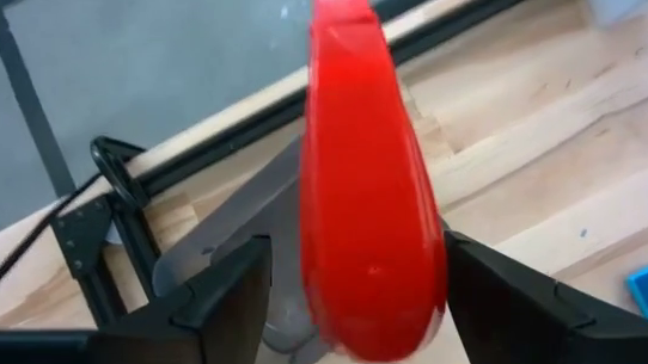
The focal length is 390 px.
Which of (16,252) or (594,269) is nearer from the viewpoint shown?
(594,269)

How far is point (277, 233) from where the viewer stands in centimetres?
34.5

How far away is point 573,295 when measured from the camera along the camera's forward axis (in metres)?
0.07

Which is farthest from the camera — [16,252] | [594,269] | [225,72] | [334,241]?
[225,72]

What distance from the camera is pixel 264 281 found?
9.5 cm

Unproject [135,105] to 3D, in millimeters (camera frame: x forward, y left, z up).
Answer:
(1204, 590, 240)

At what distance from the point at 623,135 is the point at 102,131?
1.30 m

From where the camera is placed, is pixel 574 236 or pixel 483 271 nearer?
pixel 483 271

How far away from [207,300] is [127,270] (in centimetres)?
34.3

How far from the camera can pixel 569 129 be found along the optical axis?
34.3 centimetres

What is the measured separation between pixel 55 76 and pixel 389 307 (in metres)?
1.50

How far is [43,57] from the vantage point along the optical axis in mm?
1250

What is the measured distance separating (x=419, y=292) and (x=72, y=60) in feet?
4.88

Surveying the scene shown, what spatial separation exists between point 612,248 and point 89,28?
1473mm

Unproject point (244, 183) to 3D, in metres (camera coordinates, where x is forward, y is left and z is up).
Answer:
(0.362, 0.074, -0.001)

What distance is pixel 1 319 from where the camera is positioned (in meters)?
0.38

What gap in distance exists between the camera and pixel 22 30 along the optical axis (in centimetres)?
126.7

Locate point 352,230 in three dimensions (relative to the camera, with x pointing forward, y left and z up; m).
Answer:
(0.081, -0.006, -0.010)

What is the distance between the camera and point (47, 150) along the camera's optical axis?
1.22m

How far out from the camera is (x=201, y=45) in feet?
3.94

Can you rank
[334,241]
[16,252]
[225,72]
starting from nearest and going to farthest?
[334,241], [16,252], [225,72]

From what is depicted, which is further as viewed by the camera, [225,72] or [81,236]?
[225,72]

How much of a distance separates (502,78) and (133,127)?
1.14 meters
